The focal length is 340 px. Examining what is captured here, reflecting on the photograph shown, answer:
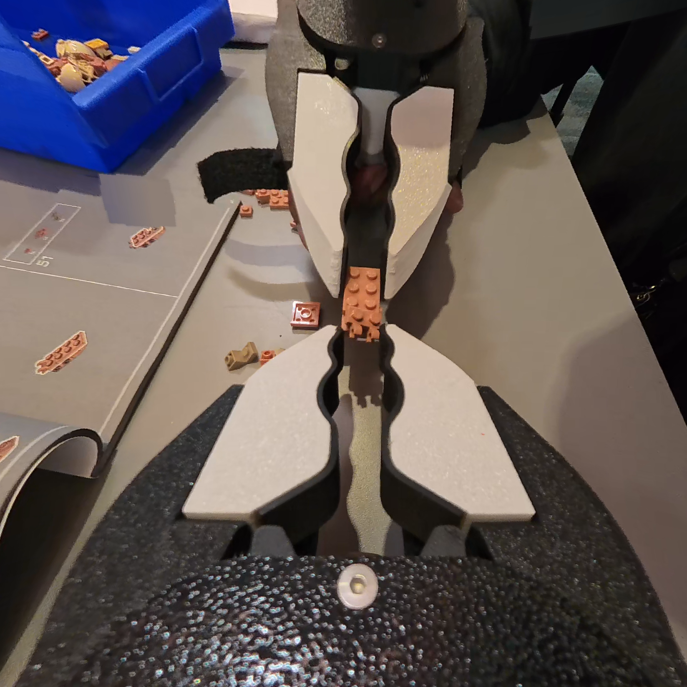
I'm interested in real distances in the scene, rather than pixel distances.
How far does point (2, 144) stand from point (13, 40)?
11.8 centimetres

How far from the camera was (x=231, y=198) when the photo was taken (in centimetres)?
25.7

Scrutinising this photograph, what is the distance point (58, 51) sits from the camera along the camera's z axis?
0.36 metres

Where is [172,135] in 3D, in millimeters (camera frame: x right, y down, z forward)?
(-143, -174, 302)

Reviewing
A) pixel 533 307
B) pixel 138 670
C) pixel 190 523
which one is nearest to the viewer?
pixel 138 670

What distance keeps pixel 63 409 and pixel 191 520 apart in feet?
0.50

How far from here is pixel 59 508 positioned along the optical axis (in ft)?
0.50

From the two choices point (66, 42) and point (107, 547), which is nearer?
point (107, 547)

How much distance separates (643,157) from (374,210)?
18.7cm

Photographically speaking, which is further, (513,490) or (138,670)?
(513,490)

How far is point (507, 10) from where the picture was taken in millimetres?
246

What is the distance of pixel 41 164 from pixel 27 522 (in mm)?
267

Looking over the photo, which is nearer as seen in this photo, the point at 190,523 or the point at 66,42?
the point at 190,523

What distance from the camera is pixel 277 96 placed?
0.485 feet

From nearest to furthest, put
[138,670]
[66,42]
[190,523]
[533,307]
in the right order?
1. [138,670]
2. [190,523]
3. [533,307]
4. [66,42]

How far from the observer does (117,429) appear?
16.6cm

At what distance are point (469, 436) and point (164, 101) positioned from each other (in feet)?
1.16

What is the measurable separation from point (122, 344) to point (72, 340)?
2.7 cm

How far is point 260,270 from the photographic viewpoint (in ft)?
0.73

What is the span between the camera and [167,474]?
0.07 metres

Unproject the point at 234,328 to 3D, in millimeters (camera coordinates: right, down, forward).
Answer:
(-62, -8, 201)

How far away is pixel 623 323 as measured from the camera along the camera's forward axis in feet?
0.66

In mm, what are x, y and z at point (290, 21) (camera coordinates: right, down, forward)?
(-22, -135, 150)
